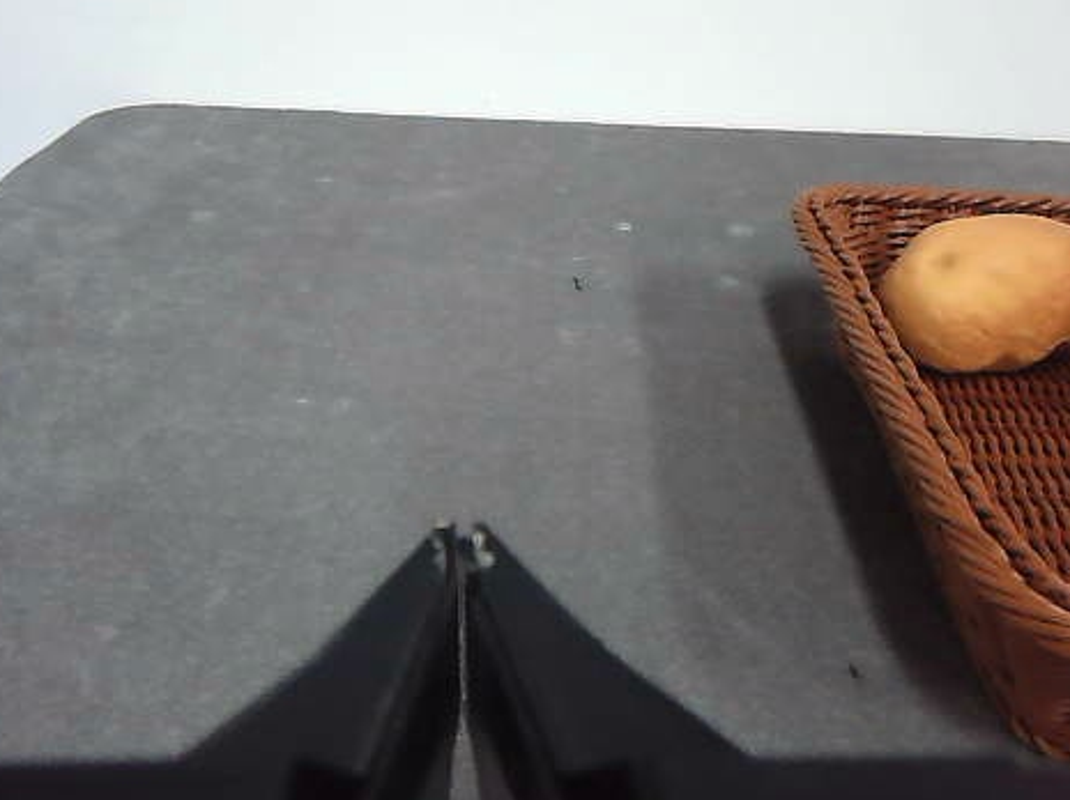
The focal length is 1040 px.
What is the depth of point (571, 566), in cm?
32.8
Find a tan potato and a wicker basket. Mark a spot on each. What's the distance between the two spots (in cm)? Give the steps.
Tan potato: pixel (992, 290), depth: about 38.6 cm
Wicker basket: pixel (983, 497), depth: about 27.4 cm
Offset across the image: about 8.5 cm
Depth offset = 38.6 - 27.4 = 11.2 cm
Distance = sqrt(offset across the image^2 + depth offset^2) = sqrt(8.5^2 + 11.2^2) = 14.1 cm
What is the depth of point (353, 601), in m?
0.311
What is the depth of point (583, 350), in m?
0.449
